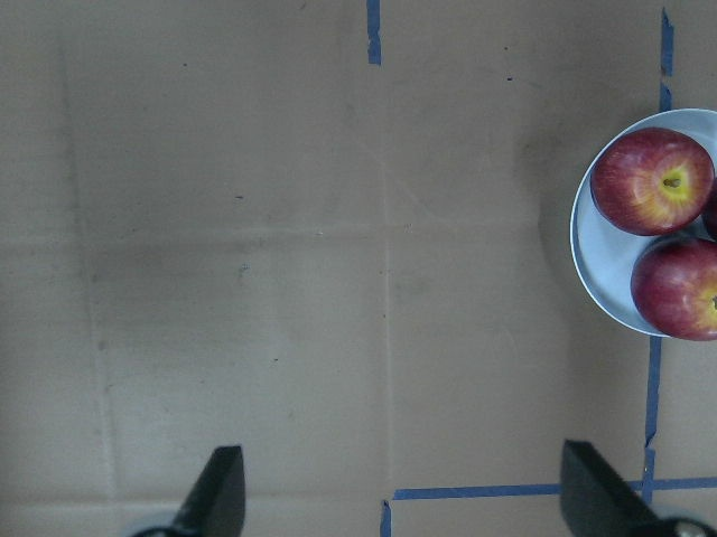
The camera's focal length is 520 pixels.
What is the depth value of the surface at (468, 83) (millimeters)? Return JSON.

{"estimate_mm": 418}

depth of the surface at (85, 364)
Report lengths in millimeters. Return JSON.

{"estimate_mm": 447}

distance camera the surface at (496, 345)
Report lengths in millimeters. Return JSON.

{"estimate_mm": 447}

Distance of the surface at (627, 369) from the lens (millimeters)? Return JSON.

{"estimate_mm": 451}

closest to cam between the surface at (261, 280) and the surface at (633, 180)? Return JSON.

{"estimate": "surface at (633, 180)"}

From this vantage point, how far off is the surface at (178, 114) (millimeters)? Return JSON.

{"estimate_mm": 420}

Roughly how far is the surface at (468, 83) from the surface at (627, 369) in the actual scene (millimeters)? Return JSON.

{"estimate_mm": 280}

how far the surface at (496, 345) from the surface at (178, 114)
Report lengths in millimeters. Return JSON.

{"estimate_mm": 327}

